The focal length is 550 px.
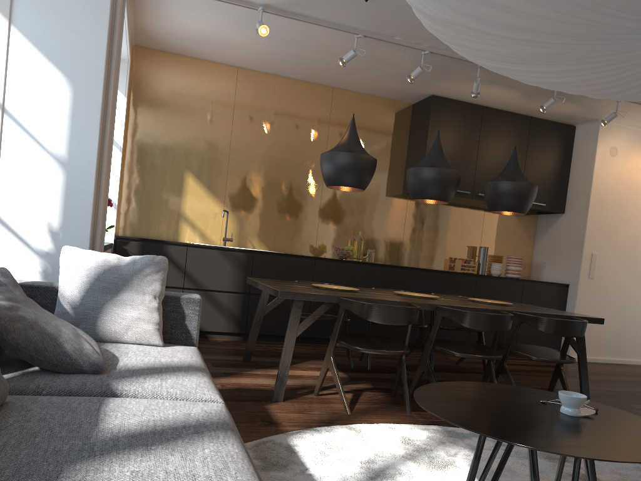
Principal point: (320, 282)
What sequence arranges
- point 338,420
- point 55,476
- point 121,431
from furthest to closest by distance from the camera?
1. point 338,420
2. point 121,431
3. point 55,476

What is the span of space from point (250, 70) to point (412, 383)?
3864mm

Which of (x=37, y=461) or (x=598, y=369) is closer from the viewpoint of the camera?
(x=37, y=461)

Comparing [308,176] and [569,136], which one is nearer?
[308,176]

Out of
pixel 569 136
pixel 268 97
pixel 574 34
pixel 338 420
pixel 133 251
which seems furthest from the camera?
pixel 569 136

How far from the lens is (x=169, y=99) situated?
18.6ft

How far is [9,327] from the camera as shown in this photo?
67.7 inches

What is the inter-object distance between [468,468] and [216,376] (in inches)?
75.7

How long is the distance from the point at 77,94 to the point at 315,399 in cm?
221

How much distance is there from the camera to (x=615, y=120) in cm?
628

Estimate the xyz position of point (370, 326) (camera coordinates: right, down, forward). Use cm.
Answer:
(43, 38, 475)

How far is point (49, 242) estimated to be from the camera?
9.39ft

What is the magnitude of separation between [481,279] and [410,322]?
310 centimetres

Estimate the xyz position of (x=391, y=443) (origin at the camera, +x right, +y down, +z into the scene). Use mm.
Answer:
(359, 815, 2794)

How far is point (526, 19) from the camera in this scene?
1.16 m

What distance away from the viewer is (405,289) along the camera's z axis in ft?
19.3

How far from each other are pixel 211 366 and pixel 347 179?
5.58 ft

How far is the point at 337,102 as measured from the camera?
621 cm

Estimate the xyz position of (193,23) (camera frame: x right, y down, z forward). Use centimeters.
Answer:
(-111, -225, 481)

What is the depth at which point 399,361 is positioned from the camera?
370 centimetres

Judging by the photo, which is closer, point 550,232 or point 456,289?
point 456,289

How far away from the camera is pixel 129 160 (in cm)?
560

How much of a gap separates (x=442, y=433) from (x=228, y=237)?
3593mm
